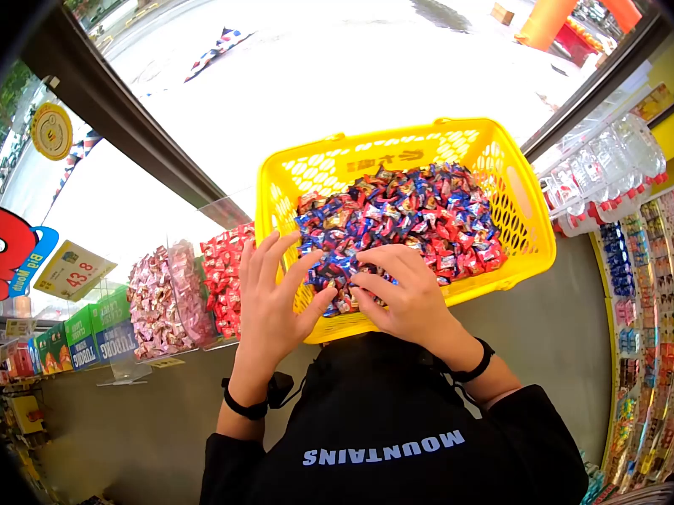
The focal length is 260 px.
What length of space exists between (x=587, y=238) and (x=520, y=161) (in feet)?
8.26

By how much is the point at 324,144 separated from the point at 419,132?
0.564 ft

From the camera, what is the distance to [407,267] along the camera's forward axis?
0.909ft

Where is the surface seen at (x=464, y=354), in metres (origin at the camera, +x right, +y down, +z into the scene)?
(0.171, 0.138, 0.297)

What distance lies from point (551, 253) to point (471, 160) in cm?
27.3

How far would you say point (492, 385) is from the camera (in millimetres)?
308

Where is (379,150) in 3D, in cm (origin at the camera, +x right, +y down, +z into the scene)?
(7.5, -18.6, 44.0)

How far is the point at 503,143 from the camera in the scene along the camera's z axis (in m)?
0.39

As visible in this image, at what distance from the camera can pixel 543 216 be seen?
1.130ft

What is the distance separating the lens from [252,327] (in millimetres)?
278

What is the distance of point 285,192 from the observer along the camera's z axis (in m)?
0.47

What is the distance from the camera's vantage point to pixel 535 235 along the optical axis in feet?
1.22

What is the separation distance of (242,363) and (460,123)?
0.52 meters

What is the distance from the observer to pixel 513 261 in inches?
16.66

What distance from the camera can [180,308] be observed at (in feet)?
1.68

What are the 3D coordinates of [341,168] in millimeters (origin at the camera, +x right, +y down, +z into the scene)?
(7, -158, 468)
